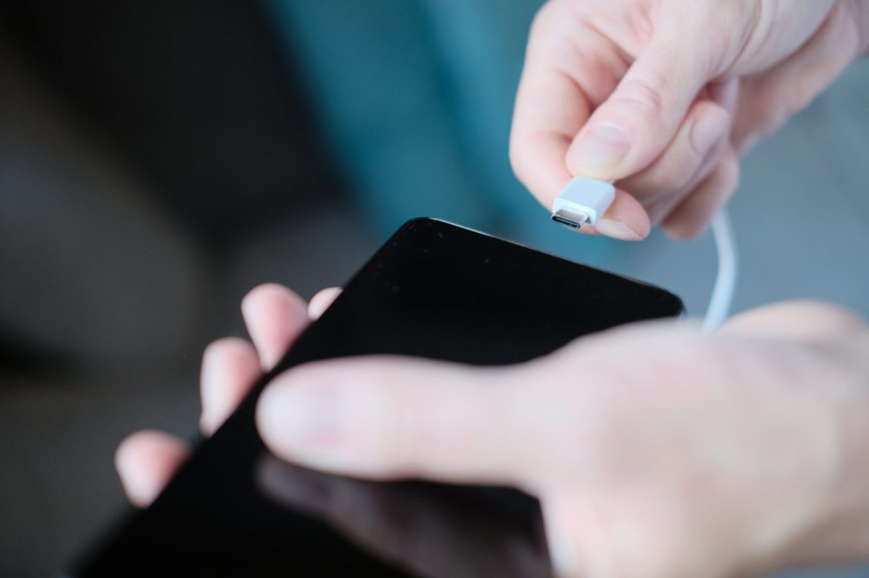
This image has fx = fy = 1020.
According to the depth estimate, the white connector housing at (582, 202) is 0.260 metres from the camera.
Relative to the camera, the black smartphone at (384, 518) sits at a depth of 0.192 metres.
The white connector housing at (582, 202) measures 0.012 metres across.
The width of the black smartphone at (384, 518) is 0.060 metres.
